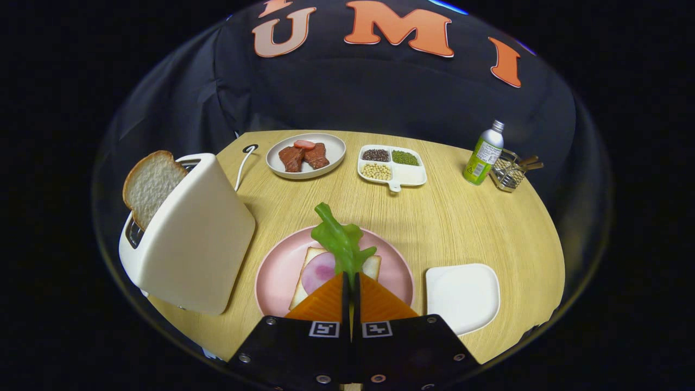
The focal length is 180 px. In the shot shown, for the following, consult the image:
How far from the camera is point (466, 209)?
0.338 metres

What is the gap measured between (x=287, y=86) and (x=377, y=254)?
78.5 centimetres

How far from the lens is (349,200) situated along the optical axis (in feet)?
1.141

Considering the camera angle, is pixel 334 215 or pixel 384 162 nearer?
pixel 334 215

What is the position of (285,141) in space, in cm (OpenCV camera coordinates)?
(-19.2, -20.4, 46.1)

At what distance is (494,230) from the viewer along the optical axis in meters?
0.292

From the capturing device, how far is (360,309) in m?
0.088

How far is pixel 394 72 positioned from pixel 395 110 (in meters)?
0.178

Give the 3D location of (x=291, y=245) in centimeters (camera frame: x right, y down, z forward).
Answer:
(-8.7, 6.9, 23.8)

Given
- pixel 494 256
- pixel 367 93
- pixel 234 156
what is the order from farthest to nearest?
1. pixel 367 93
2. pixel 234 156
3. pixel 494 256

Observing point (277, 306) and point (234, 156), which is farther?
point (234, 156)

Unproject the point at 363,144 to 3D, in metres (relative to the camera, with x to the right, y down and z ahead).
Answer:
(0.036, -0.206, 0.523)

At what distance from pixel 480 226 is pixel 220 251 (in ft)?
1.516

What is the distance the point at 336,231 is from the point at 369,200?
18.9cm

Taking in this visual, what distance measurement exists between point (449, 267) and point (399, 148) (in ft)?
1.250

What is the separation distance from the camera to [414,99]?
20.11 inches

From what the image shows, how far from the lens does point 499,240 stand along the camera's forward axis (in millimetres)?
272

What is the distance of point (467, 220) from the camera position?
0.316m

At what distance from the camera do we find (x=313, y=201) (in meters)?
0.341

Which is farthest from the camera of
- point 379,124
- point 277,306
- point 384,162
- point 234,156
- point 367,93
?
point 379,124

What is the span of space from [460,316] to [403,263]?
0.472ft

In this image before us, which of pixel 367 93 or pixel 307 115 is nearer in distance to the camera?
pixel 367 93

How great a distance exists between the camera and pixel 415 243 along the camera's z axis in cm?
27.8
